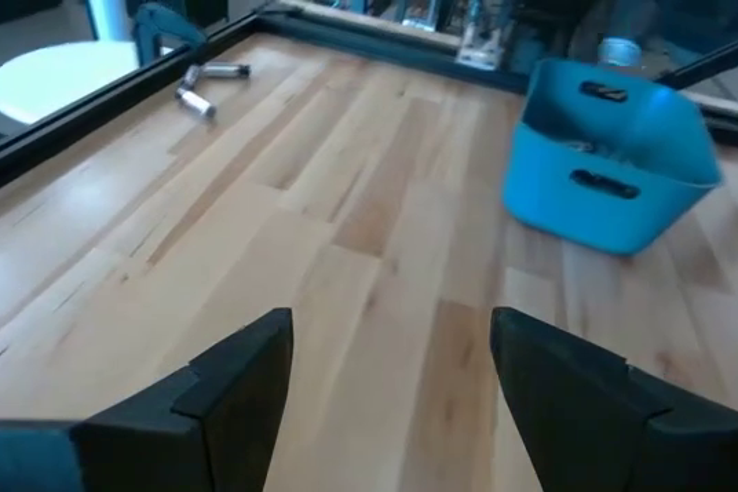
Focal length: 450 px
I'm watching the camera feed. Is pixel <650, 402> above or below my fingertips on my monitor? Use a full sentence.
Pixel <650, 402> appears below the fingertips in the photo.
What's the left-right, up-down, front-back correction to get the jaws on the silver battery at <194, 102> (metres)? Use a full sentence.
Expressed in the hand's own frame, the displacement to the silver battery at <194, 102> is 0.170 m left, 0.044 m up and 0.356 m forward.
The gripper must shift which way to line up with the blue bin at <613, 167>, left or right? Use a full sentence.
The blue bin at <613, 167> lies to the gripper's right.
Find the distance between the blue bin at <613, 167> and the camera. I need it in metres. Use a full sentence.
The blue bin at <613, 167> is at a depth of 0.301 m.
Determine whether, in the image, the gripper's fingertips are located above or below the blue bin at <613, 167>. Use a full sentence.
The gripper's fingertips appear below the blue bin at <613, 167> in the image.
